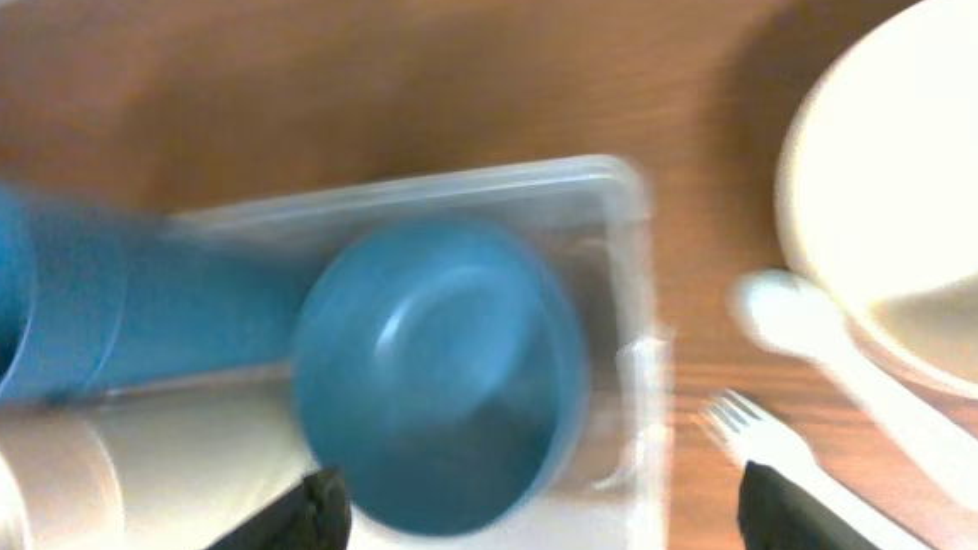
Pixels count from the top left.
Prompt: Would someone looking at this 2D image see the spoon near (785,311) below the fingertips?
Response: No

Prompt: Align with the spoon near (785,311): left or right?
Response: Right

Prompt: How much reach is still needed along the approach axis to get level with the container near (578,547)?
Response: Approximately 0.163 meters

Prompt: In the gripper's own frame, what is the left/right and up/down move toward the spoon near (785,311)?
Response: Right by 0.135 meters, down by 0.060 meters

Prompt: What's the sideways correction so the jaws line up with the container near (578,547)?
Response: Right by 0.028 meters

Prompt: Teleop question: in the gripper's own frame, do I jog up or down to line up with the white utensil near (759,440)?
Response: Down

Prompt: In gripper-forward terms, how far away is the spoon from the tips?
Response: Approximately 0.193 meters

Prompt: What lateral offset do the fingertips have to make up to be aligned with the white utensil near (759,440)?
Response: Right by 0.122 meters

